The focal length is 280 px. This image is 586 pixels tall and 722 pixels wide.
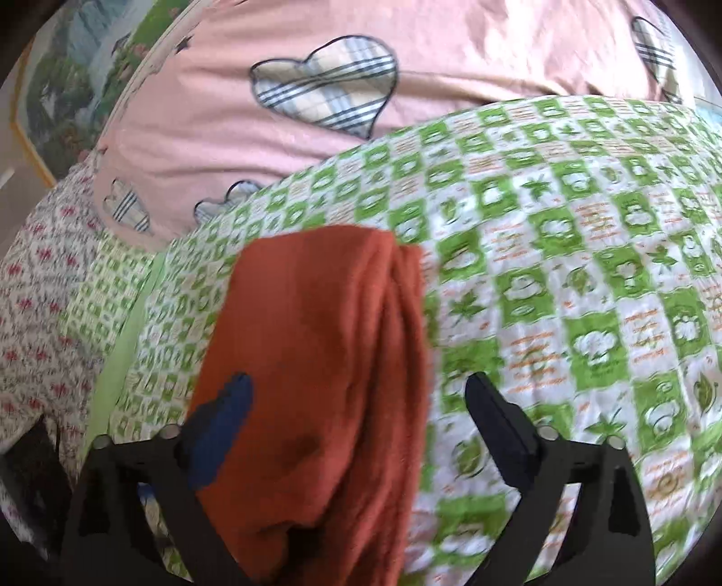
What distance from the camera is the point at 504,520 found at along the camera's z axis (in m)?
0.09

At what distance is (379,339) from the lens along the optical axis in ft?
0.56

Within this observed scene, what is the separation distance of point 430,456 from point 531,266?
0.13 meters

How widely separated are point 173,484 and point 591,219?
25.4cm

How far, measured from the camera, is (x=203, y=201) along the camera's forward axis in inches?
18.15

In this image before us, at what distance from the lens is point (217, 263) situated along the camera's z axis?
408mm

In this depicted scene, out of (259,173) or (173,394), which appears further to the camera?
(259,173)

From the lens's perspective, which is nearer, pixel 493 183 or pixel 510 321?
pixel 510 321

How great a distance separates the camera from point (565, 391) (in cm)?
11.1

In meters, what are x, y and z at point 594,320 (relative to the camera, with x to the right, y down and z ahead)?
(0.133, 0.012, 0.117)

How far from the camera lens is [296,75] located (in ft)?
0.89

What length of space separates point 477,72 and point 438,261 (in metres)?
0.25

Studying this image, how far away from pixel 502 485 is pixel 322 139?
42.5 cm

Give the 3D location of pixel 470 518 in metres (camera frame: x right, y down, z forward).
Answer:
(0.056, 0.109, 0.100)

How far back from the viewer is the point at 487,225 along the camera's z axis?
19.0cm

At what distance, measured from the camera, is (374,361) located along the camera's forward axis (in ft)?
0.54

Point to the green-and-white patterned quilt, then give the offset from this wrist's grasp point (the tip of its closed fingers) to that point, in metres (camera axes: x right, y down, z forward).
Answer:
(563, 280), offset (0.126, -0.049, 0.011)

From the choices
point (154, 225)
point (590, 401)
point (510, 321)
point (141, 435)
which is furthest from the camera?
point (154, 225)
